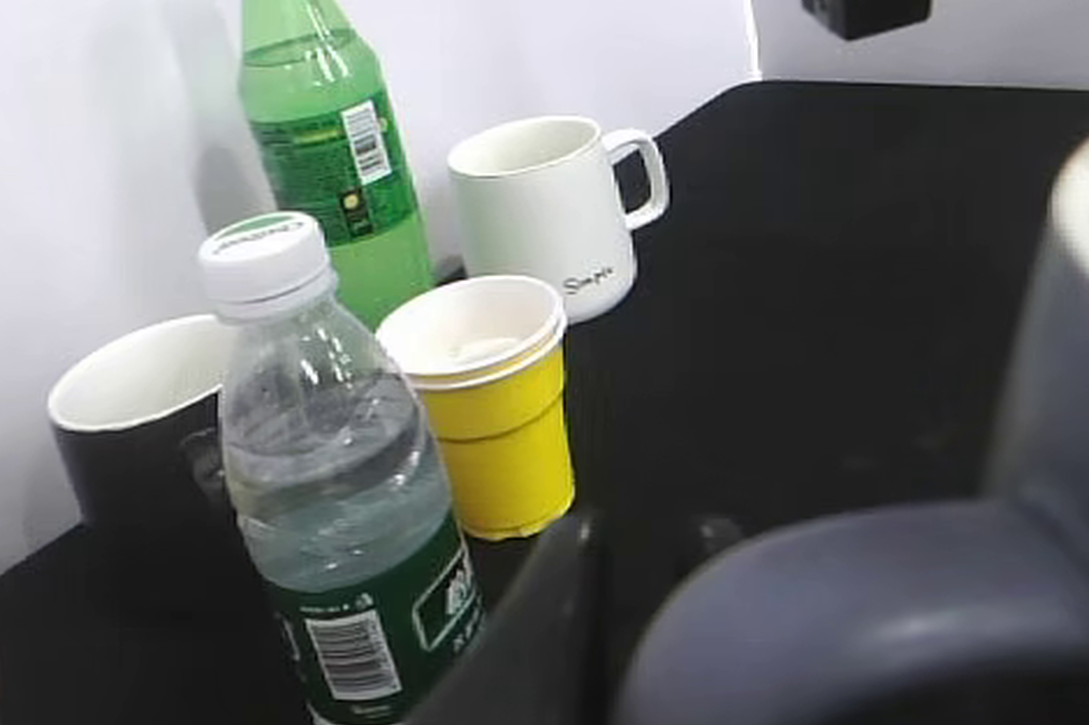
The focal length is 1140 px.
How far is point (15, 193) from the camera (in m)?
0.479
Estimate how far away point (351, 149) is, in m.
0.494
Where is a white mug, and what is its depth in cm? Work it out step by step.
Position in the image: (545, 216)
Edge pixels: (449, 155), (631, 238)
Size in pixels = sqrt((631 - 449)^2 + (238 - 155)^2) = 200 px
Real size: about 10.8 cm
Distance = focal length * real size / size in pixels = 1140 * 10.8 / 200 = 61.6 cm
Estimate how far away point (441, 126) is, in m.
0.661
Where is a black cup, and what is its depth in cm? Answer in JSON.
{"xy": [142, 524], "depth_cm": 41.2}
